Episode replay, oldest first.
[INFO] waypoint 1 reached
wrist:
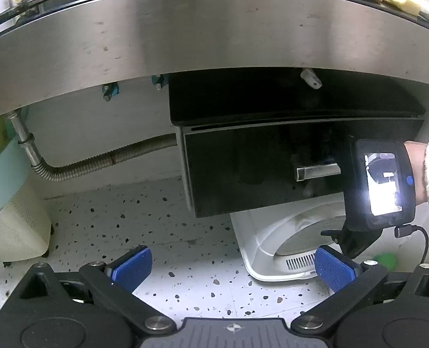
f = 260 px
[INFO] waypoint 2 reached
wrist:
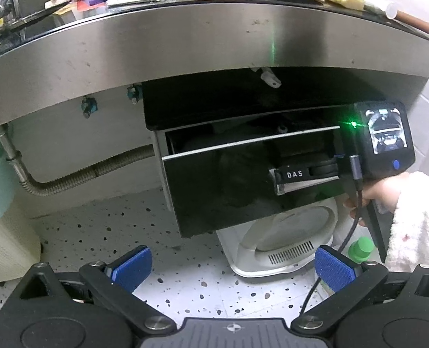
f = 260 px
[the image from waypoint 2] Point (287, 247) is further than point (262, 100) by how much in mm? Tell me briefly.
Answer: 281 mm.
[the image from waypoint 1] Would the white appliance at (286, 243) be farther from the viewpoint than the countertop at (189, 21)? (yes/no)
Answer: yes
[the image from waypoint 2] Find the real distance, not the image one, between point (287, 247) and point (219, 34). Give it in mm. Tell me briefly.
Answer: Straight line: 594 mm.
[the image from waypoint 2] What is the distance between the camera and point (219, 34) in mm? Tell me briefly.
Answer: Looks like 217 mm.
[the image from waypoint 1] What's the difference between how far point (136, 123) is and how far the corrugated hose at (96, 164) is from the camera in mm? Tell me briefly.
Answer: Something like 169 mm.
